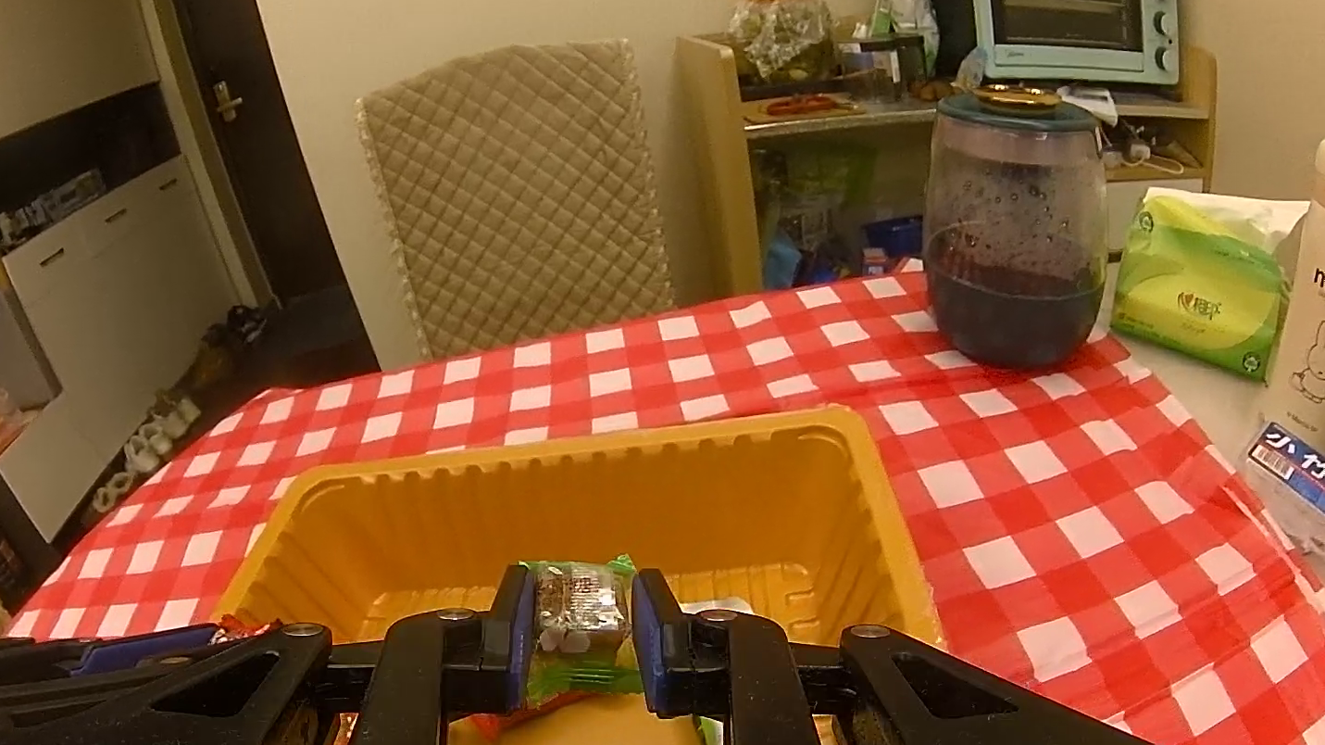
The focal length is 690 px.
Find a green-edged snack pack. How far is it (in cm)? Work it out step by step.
Location: (574, 601)
Opposite edges: (572, 562), (581, 692)
Span in pixels = sqrt((581 - 572)**2 + (692 - 562)**2) = 130 px
Physical span ~ 2.7 cm
Distance from the camera = focal length * physical span / span in pixels = 690 * 2.7 / 130 = 14.3 cm
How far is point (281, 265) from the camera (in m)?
3.019
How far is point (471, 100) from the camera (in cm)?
96.4
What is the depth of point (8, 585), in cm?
156.7
